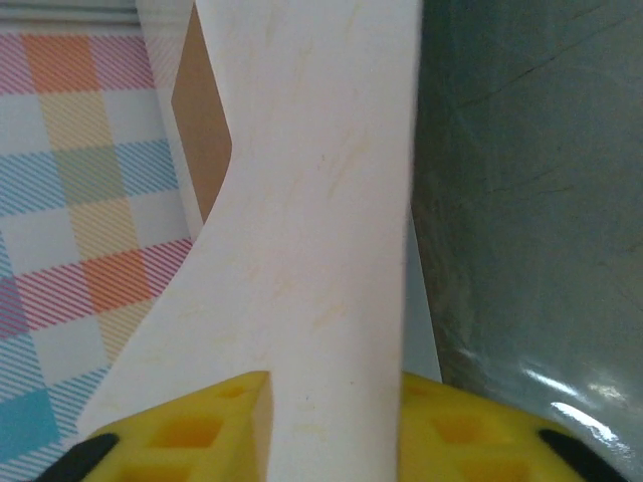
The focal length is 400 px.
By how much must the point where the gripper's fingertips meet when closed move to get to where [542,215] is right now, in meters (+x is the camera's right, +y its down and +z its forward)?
(0.069, -0.044, 0.031)

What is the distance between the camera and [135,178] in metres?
0.66

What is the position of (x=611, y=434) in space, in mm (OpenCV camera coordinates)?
(91, 59, 120)

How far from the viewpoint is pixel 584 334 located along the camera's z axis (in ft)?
0.40

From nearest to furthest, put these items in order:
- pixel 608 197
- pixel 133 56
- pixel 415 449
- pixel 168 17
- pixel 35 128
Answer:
pixel 415 449
pixel 608 197
pixel 168 17
pixel 35 128
pixel 133 56

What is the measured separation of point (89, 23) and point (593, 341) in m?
0.77

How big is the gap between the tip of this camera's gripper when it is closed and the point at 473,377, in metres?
0.10

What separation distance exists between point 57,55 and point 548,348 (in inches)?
29.65

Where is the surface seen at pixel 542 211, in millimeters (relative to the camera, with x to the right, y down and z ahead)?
(71, -10, 123)

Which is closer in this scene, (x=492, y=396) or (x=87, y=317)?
(x=492, y=396)

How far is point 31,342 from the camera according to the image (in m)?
0.59

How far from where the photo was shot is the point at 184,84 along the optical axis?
0.45 m

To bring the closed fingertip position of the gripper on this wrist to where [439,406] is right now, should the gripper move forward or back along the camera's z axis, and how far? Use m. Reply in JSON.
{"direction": "back", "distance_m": 0.021}

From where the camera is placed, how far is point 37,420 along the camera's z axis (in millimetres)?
591

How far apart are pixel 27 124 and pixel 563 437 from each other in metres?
0.74

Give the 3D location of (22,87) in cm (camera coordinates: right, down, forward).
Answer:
(-44.2, -23.2, 58.8)

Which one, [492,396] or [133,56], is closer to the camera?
[492,396]

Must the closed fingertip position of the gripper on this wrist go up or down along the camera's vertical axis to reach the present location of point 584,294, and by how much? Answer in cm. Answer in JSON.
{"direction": "up", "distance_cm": 1.9}

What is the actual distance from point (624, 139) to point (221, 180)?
1.187 feet

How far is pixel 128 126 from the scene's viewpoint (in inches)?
25.79

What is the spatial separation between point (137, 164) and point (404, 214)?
61.9 centimetres

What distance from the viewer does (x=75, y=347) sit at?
616 mm

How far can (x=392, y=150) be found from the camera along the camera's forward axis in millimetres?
153

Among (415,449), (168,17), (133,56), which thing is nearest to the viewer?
(415,449)

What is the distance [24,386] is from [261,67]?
0.61 m

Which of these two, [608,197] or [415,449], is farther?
[608,197]

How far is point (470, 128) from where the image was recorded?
139 millimetres
